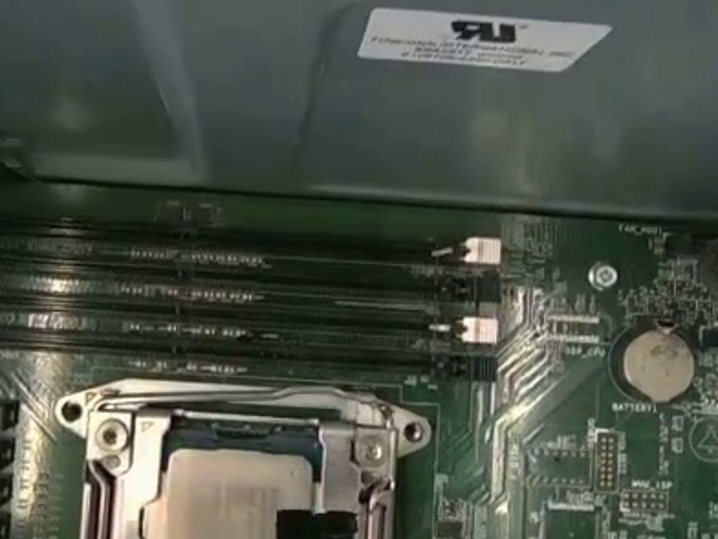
Is the surface at (x=480, y=169) more in the foreground than the surface at (x=460, y=409)? yes
how far apart the surface at (x=363, y=422) and the surface at (x=623, y=448) 7.4 centimeters
The surface at (x=363, y=422) is how far from the camera? 19.9 centimeters
What's the depth to the surface at (x=55, y=116)? 14.6 centimeters
What's the depth of the surface at (x=623, y=448) in this frame? 21.3 centimeters
How far away from the viewer does the surface at (x=372, y=497) sit? 19.6 centimeters
